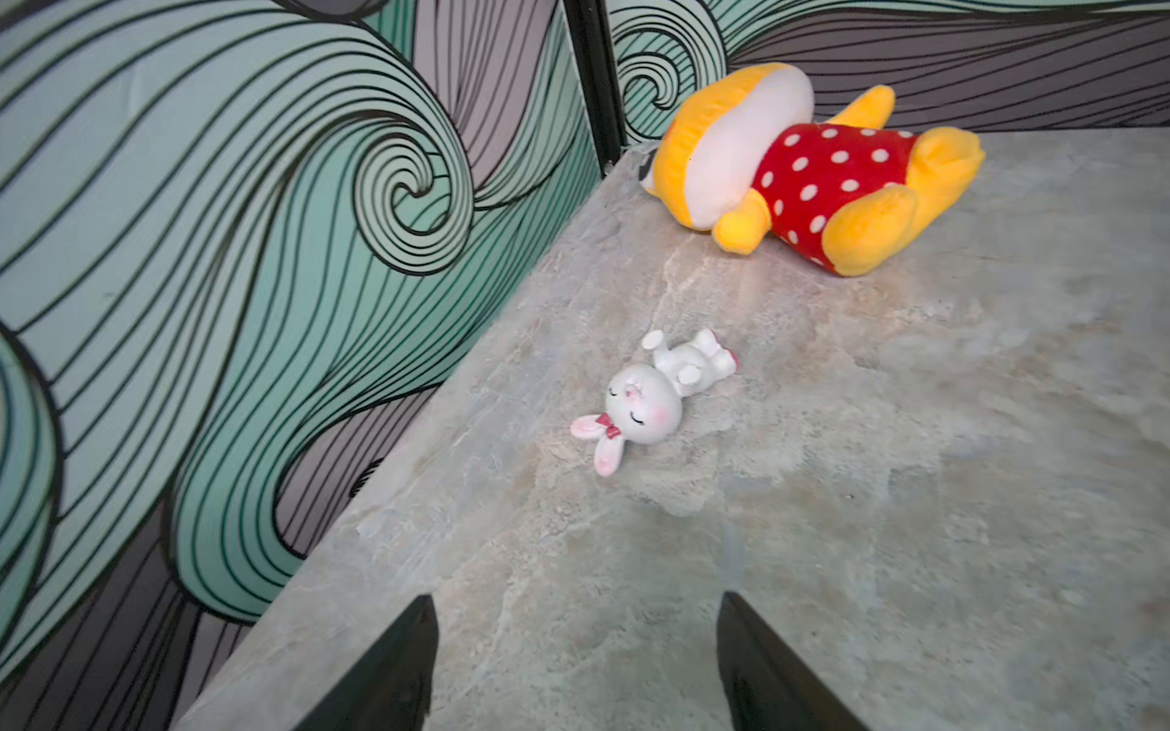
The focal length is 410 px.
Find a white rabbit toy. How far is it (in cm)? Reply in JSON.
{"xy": [643, 397], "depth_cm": 20.6}
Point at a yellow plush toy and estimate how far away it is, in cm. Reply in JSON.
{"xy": [847, 186], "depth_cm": 22.7}
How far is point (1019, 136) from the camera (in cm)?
29.2
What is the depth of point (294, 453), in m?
0.28
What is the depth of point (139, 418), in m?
0.21
